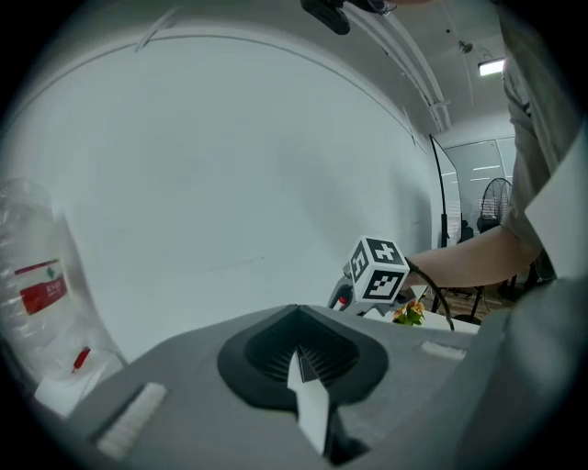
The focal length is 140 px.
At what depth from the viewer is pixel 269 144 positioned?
40.0 centimetres

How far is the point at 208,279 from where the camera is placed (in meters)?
0.328

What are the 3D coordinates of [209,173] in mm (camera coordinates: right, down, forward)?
(-230, -167, 323)

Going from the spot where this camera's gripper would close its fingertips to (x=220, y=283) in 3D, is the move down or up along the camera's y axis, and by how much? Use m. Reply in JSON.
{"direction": "down", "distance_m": 0.079}

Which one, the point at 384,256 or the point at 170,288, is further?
the point at 170,288

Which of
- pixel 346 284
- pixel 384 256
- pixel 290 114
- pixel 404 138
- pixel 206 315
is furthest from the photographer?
pixel 404 138

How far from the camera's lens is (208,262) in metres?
0.329

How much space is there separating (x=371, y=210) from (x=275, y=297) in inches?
24.50

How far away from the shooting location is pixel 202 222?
1.052 feet

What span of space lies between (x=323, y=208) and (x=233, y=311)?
46.1 centimetres

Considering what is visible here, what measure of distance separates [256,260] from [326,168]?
43.3 centimetres

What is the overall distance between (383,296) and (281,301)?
0.338 m

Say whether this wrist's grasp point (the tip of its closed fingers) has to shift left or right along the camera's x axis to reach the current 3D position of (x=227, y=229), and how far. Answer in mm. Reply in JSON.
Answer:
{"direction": "left", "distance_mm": 192}

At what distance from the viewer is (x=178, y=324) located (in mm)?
278

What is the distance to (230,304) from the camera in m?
0.354

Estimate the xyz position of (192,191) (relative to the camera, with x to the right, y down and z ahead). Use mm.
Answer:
(-267, -115, 304)

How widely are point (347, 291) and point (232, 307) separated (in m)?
0.318

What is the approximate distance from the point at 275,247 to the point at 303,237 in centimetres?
10.8

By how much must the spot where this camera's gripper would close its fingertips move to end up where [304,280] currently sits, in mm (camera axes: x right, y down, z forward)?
(25, 107, 369)

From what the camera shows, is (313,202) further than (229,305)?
Yes

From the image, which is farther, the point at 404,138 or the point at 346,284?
the point at 404,138

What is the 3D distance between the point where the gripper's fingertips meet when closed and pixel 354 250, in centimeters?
15.2

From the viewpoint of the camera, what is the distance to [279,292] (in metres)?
0.432

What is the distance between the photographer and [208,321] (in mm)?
320

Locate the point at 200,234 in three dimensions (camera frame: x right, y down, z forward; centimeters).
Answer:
(-24.5, -0.2, 31.9)

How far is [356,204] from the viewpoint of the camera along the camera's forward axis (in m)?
0.604

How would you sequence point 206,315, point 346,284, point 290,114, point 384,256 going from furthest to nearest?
point 290,114 > point 206,315 > point 346,284 > point 384,256
